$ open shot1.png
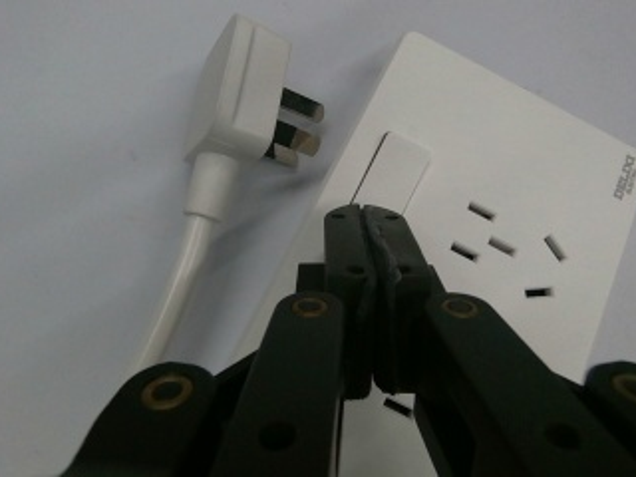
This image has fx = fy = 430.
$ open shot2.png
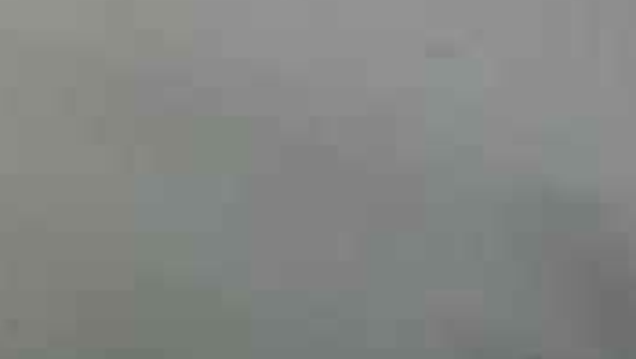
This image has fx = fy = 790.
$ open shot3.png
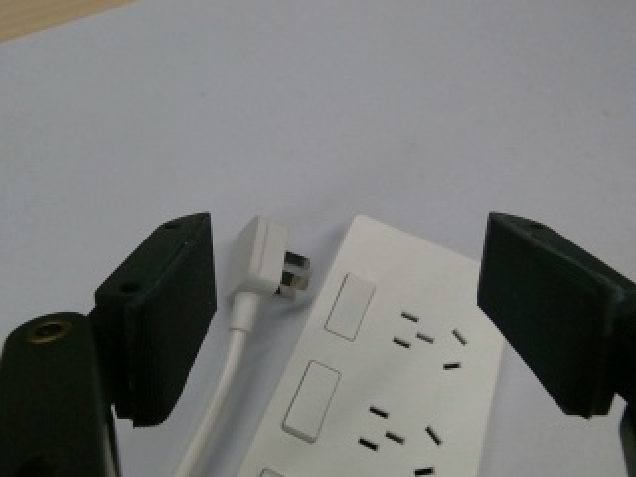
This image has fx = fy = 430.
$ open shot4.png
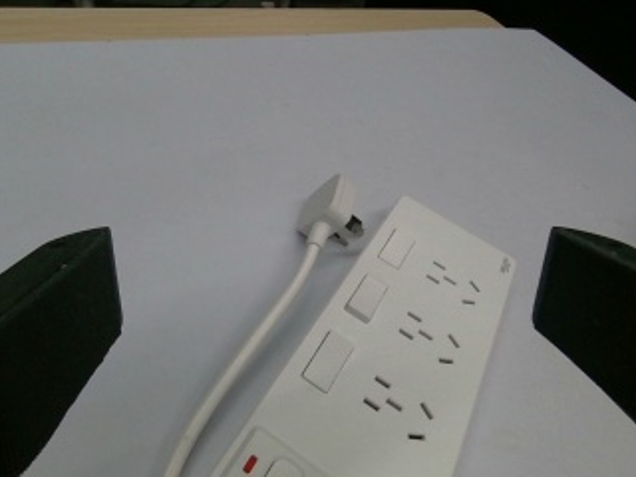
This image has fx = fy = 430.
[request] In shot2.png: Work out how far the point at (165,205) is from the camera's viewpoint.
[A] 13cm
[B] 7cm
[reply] A
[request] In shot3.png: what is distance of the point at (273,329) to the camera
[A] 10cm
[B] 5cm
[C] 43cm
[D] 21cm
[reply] D
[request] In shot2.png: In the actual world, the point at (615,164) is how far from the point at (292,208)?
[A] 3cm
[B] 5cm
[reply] B
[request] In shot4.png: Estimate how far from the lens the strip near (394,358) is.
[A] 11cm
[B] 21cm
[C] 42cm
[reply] B
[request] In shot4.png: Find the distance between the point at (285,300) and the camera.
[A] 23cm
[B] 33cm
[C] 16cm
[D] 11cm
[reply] A
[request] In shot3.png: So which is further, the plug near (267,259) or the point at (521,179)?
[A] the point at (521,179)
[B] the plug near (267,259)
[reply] A
